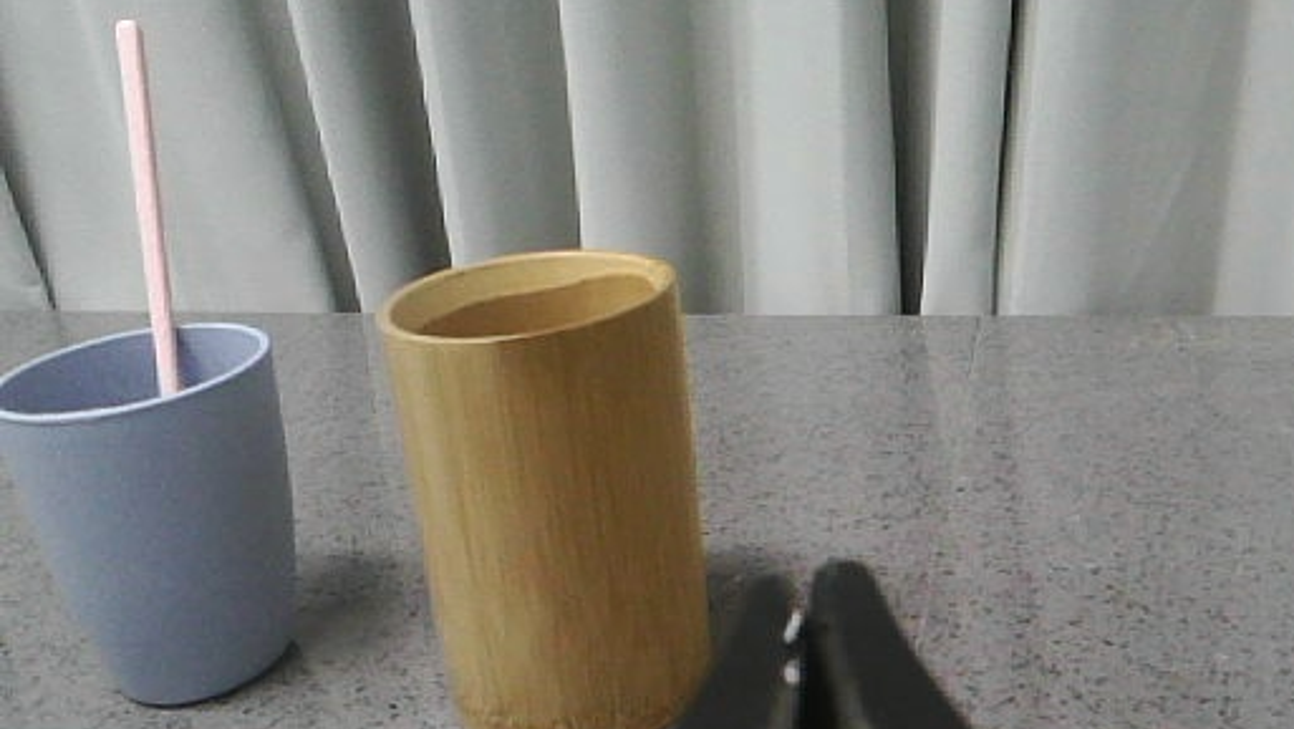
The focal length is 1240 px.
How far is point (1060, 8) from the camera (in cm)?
62.2
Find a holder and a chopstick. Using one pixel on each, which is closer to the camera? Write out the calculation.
Holder: pixel (548, 500), depth ≈ 32.3 cm
Chopstick: pixel (150, 203), depth ≈ 40.3 cm
Compare the depths: 32.3 < 40.3
Closer to the camera: holder
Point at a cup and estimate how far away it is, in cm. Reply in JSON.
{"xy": [152, 508], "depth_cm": 35.6}
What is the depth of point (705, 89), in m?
0.707
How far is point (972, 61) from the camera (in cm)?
64.0
